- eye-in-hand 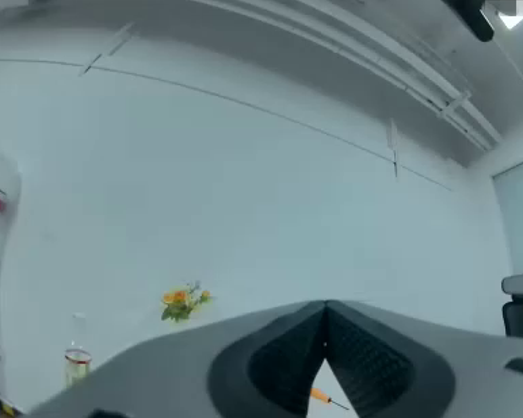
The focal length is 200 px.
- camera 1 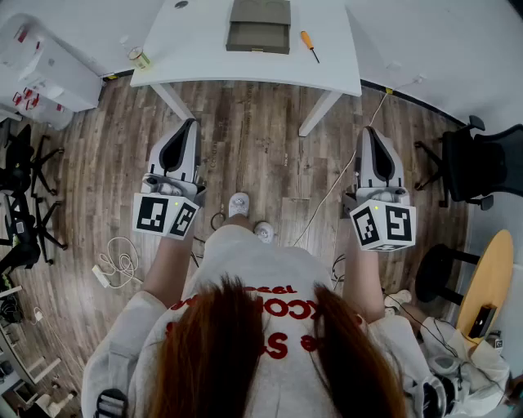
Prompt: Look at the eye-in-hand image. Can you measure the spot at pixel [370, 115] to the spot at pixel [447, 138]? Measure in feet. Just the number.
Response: 4.1

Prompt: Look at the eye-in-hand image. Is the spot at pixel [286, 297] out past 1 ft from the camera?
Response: yes

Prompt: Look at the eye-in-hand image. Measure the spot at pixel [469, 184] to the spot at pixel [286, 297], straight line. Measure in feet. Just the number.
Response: 7.5

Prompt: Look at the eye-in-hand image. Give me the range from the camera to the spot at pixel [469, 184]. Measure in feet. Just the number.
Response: 4.8

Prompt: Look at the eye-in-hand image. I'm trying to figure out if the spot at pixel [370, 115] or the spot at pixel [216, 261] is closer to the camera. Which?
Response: spot at pixel [216, 261]

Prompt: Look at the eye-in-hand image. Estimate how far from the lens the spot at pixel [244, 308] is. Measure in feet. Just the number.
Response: 2.8

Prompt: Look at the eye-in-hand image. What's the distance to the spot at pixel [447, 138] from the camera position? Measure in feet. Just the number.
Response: 5.4

